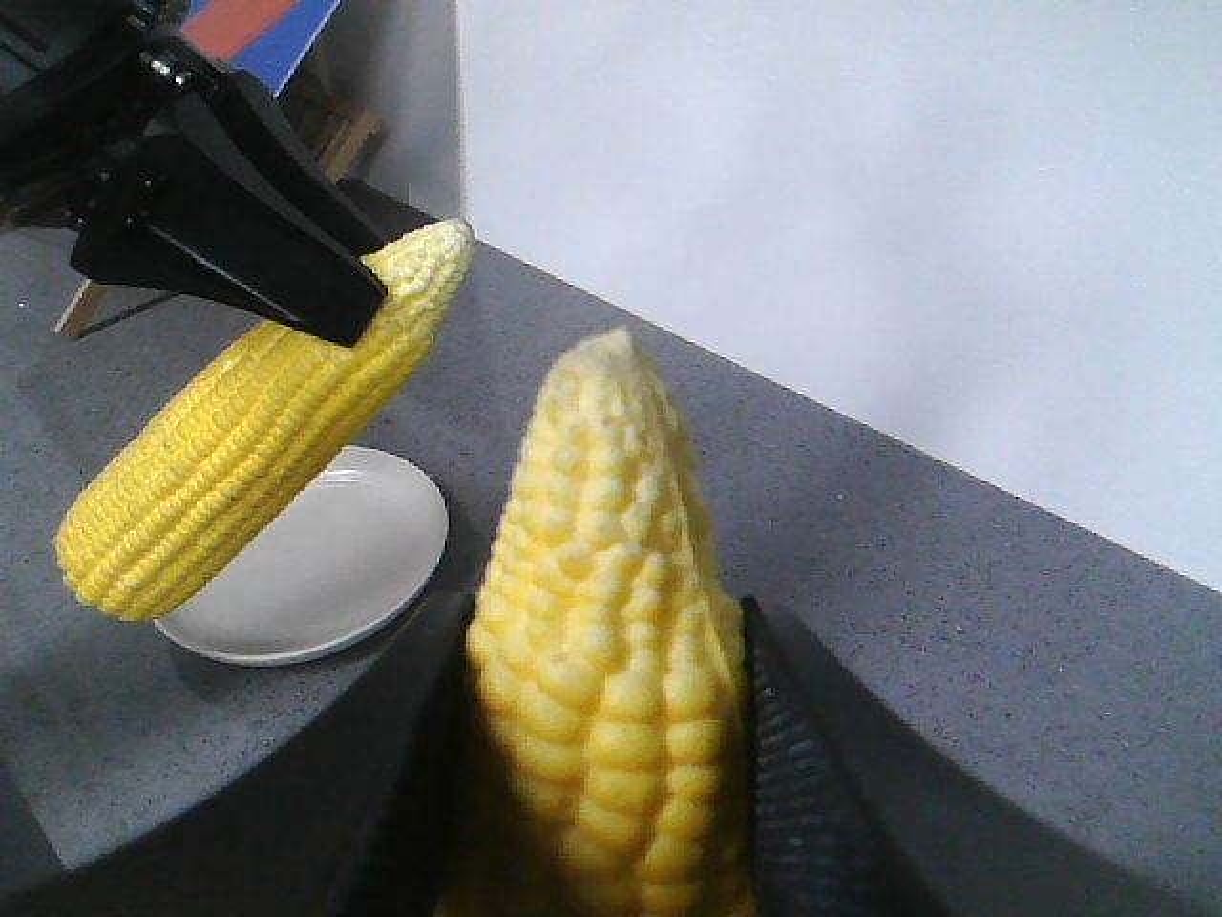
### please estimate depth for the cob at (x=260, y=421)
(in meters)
Approximately 0.298 m.

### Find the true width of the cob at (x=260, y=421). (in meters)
Maybe 0.048 m.

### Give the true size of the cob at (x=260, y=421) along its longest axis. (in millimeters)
Best guess, 175 mm.

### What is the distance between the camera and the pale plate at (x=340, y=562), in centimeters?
The camera is 67.9 cm from the pale plate at (x=340, y=562).

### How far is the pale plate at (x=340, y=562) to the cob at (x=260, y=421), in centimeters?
Somewhere around 40.3 cm.

